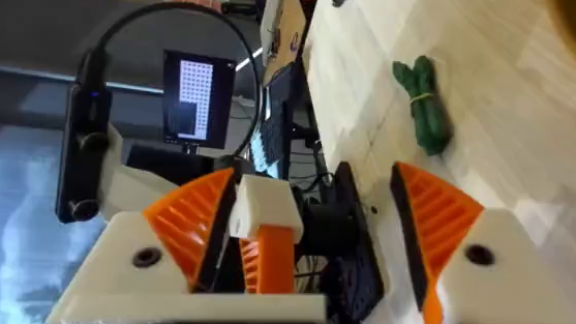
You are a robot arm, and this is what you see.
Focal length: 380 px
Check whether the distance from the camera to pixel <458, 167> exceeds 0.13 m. Yes.
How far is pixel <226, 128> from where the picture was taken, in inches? 87.7 in.
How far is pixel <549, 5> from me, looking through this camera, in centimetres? 11.6 cm.
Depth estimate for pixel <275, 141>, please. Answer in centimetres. 90.0 cm.
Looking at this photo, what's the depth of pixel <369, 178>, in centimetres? 45.7 cm.
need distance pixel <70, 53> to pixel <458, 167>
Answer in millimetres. 3536 mm.
